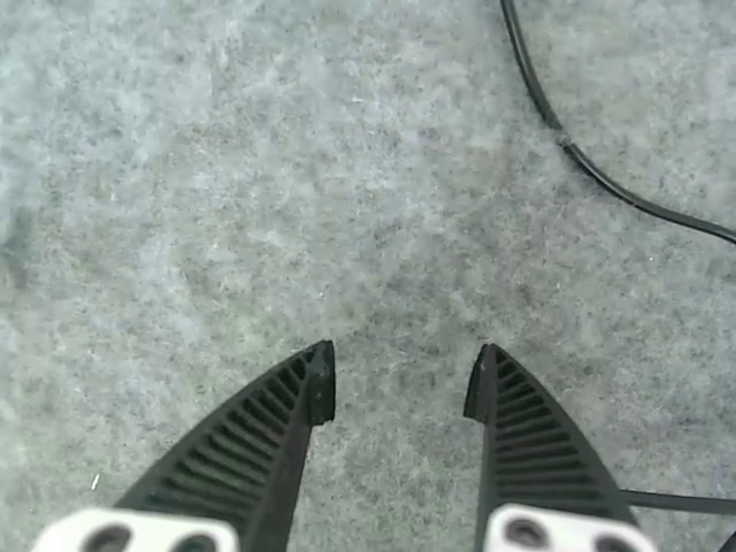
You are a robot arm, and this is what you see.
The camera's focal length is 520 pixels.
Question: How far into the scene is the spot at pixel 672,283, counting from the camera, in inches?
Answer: 6.3 inches.

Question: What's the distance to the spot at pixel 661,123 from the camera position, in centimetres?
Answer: 16.4 centimetres.

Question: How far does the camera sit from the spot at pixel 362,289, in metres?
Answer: 0.156 metres.

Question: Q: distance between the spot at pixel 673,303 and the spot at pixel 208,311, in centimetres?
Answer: 13.9 centimetres.

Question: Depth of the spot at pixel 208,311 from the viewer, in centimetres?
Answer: 15.3 centimetres.

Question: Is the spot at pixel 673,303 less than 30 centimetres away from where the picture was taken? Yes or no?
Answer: Yes.

